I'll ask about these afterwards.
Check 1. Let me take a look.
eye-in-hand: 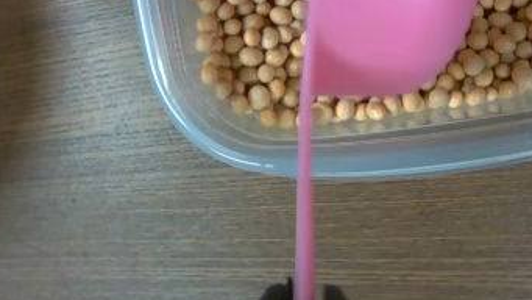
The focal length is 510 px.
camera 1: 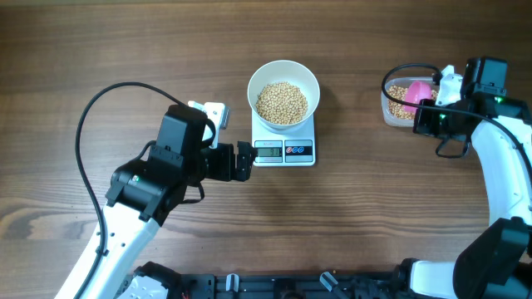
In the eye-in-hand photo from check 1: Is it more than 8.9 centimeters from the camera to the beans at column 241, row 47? Yes.
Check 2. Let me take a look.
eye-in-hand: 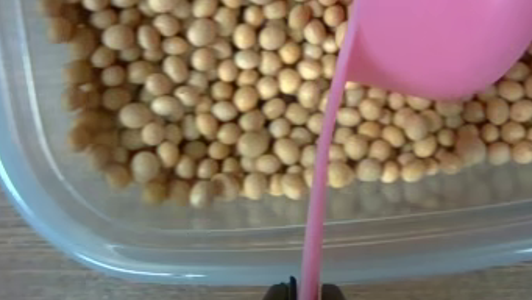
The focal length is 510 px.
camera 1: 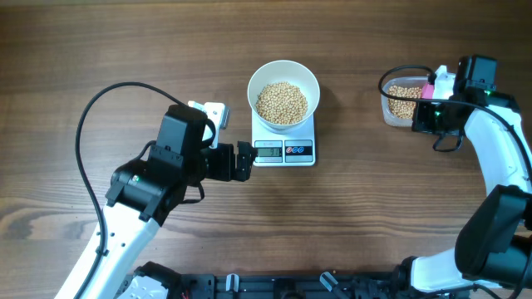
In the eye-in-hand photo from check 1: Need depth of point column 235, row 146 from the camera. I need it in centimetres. I'd say 14.6 centimeters.
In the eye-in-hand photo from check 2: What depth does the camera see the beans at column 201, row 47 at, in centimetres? Depth: 13.5 centimeters.
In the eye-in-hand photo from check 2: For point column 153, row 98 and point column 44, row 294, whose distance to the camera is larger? I think point column 44, row 294.
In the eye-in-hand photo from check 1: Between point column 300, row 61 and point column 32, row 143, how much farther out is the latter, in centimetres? Approximately 8.4 centimeters.
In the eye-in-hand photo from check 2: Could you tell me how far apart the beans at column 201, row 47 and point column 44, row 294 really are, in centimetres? About 13.1 centimeters.
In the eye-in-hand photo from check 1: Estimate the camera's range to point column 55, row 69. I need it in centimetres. I'd say 24.5 centimeters.
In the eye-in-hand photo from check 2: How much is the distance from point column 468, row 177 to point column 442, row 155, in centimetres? It comes to 1.0 centimeters.
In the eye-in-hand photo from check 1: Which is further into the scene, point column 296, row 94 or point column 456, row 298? Point column 456, row 298, I'd say.
